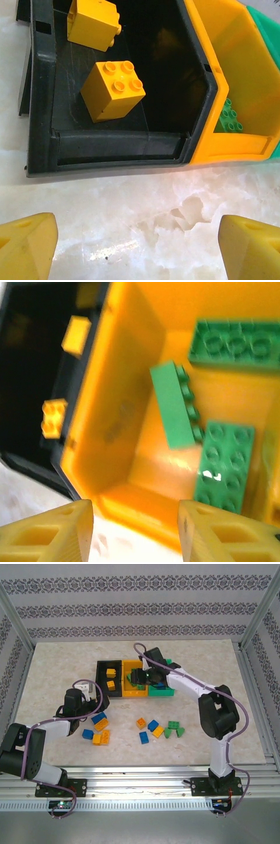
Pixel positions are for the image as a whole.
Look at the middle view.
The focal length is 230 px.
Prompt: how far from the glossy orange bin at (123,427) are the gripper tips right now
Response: 9.1 cm

